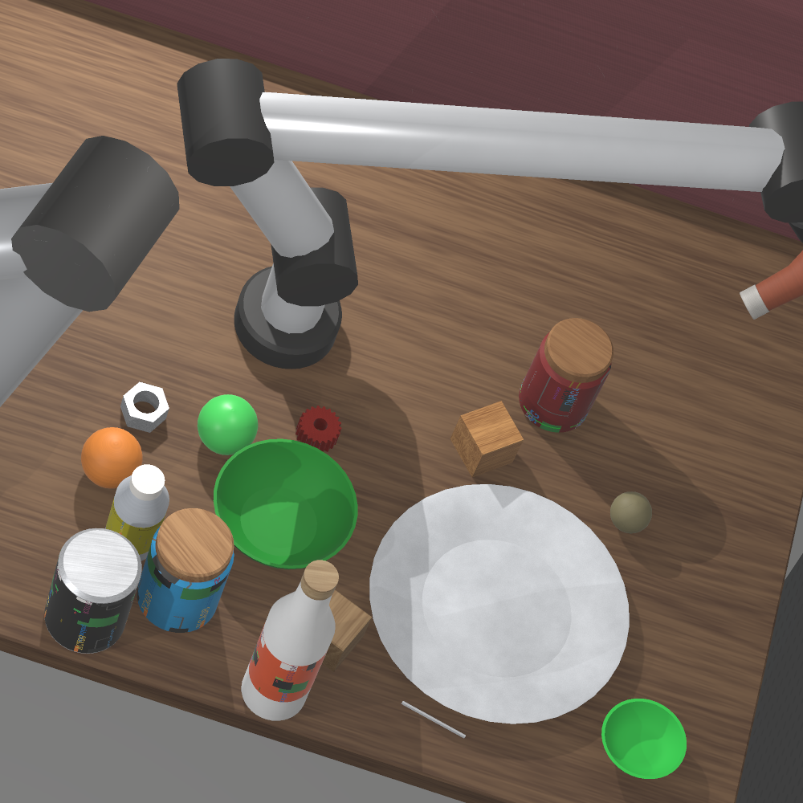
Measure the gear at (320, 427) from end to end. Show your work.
Real size ≈ 4.0 cm
Edges: (299, 418), (338, 435)
Size in the image = √((338 − 299)² + (435 − 418)²) = 43 px
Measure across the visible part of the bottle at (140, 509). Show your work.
Real size ≈ 4.8 cm
Edges: (114, 497), (163, 520)
Size in the image = √((163 − 114)² + (520 − 497)²) = 54 px
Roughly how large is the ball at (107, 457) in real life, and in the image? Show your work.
Real size ≈ 5.6 cm
Edges: (88, 477), (131, 434)
Size in the image = √((131 − 88)² + (477 − 434)²) = 61 px
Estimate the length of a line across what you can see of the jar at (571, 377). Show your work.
Real size ≈ 6.9 cm
Edges: (534, 358), (599, 391)
Size in the image = √((599 − 534)² + (391 − 358)²) = 73 px
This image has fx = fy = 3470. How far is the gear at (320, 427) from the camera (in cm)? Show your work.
Depth = focal length × real size ÷ size in the image = 3470 × 4.0 ÷ 43 = 322.8 cm
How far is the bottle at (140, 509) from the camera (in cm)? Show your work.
Depth = focal length × real size ÷ size in the image = 3470 × 4.8 ÷ 54 = 308.4 cm
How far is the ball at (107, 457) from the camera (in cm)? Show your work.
Depth = focal length × real size ÷ size in the image = 3470 × 5.6 ÷ 61 = 318.6 cm
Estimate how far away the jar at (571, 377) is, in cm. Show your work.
Depth = focal length × real size ÷ size in the image = 3470 × 6.9 ÷ 73 = 328.0 cm
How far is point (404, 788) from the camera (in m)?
4.003
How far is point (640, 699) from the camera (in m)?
3.192
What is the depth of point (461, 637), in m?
3.205
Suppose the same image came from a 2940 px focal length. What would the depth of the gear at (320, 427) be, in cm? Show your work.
Depth = focal length × real size ÷ size in the image = 2940 × 4.0 ÷ 43 = 273.5 cm
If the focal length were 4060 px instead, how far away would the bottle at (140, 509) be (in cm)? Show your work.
Depth = focal length × real size ÷ size in the image = 4060 × 4.8 ÷ 54 = 360.9 cm
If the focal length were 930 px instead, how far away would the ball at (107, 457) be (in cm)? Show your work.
Depth = focal length × real size ÷ size in the image = 930 × 5.6 ÷ 61 = 85.4 cm
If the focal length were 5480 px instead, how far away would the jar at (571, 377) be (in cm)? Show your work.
Depth = focal length × real size ÷ size in the image = 5480 × 6.9 ÷ 73 = 518.0 cm
